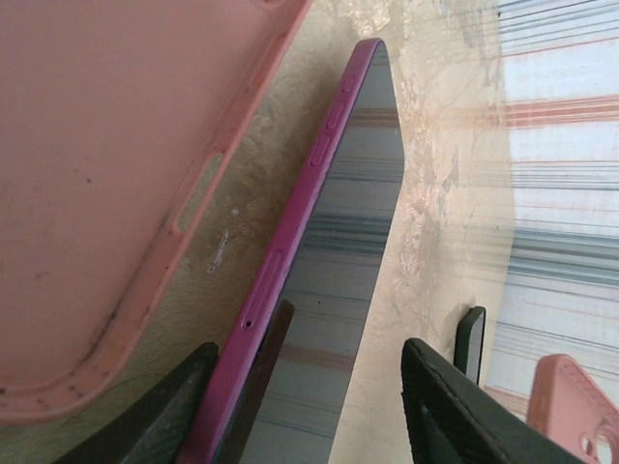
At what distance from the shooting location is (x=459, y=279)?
33.8 centimetres

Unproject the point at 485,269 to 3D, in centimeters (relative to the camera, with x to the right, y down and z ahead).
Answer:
(20.9, 4.6, 43.7)

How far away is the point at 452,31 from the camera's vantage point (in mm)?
251

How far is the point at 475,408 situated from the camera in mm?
63

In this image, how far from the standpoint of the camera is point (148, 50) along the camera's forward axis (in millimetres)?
79

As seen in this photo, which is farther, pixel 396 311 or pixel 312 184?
pixel 396 311

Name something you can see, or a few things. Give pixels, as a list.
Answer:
- phone (338,243)

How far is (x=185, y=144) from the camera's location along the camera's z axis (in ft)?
0.29

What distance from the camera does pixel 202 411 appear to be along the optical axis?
77mm

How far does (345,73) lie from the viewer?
0.12m

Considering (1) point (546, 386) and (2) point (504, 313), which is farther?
(2) point (504, 313)

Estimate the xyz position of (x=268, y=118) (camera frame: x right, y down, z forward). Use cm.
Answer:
(-1.1, -3.4, 11.4)

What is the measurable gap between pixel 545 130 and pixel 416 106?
34.2 centimetres

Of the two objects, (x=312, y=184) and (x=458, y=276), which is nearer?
(x=312, y=184)

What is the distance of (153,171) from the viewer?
8.3 cm

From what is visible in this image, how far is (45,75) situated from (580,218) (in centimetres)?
67.8

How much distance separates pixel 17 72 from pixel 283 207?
7.7 centimetres
